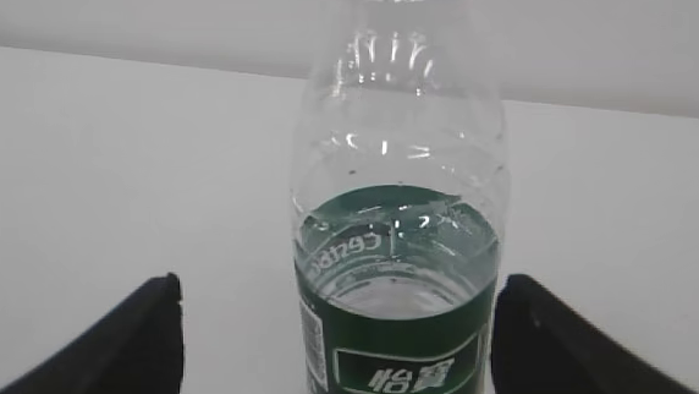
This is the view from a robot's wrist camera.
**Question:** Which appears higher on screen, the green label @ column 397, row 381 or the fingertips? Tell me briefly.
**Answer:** The fingertips are higher in the camera image.

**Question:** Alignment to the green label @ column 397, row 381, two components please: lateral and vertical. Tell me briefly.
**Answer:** You'd go 1.8 cm right and 4.6 cm down.

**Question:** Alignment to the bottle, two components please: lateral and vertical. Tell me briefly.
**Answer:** You'd go 1.9 cm right and 0.3 cm up.

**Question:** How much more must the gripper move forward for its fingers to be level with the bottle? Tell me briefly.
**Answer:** Approx. 4.3 cm.

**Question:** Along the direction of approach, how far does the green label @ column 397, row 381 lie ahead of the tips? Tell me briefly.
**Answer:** Still 2.6 cm.

